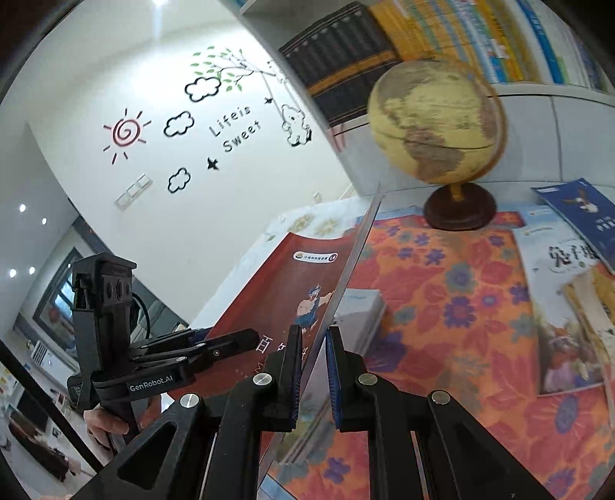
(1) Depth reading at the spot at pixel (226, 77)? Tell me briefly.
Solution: It's roughly 1.30 metres from the lens.
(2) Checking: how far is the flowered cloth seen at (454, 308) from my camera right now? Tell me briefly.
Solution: 0.23 metres or so.
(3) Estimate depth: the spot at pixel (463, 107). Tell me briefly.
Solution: 0.17 metres, roughly.
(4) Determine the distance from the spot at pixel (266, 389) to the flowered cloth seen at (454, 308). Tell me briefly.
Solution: Estimated: 0.24 metres.
